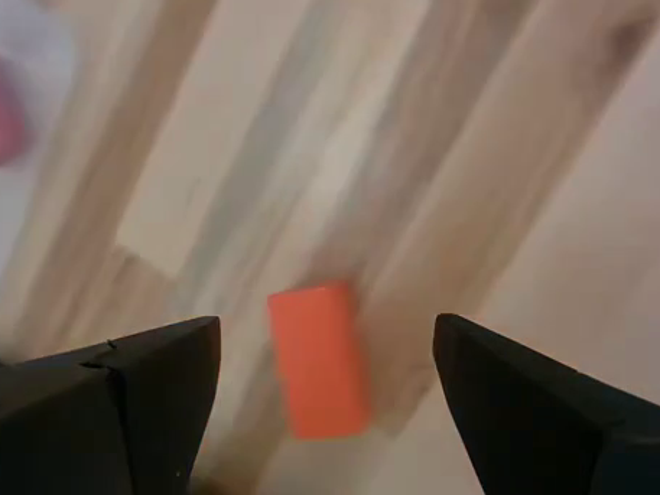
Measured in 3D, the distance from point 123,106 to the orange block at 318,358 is 16.7 cm.
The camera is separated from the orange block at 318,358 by 19.6 cm.
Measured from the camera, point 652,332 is 19.8 cm away.
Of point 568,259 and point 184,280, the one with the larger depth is point 184,280.
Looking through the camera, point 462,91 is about 20.8 cm away.
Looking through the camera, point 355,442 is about 22.2 cm away.
